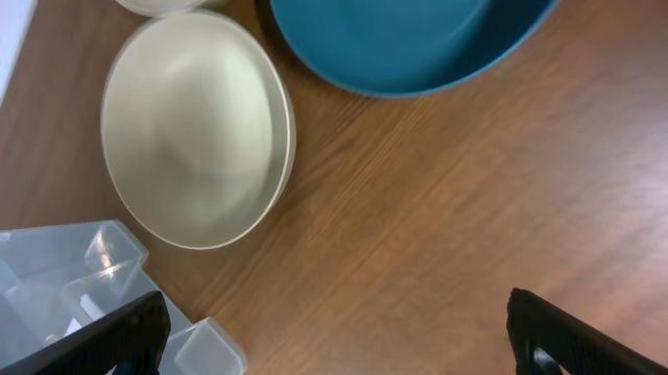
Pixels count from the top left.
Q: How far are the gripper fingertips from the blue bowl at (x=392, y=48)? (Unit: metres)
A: 0.229
